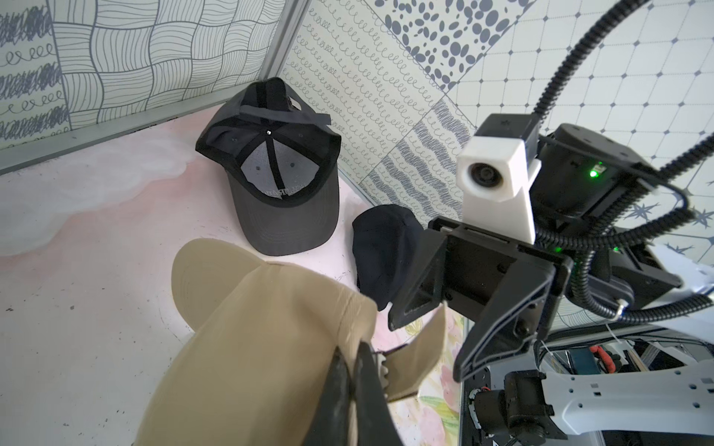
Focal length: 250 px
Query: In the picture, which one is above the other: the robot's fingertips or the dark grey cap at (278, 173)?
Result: The dark grey cap at (278, 173).
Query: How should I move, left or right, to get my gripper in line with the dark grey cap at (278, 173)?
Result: Left.
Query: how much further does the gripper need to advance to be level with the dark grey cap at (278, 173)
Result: 407 millimetres.
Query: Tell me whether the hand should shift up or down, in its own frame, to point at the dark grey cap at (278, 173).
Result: Down.
